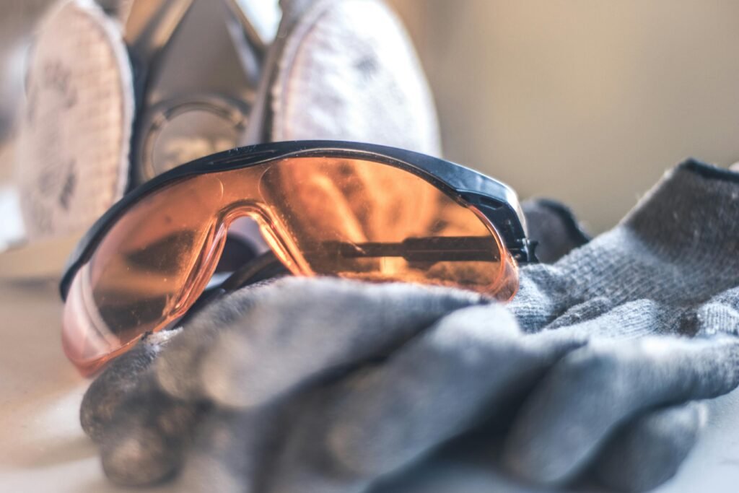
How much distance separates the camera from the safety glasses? About 30.5 cm from the camera.
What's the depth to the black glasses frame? It's 29.4 cm away.
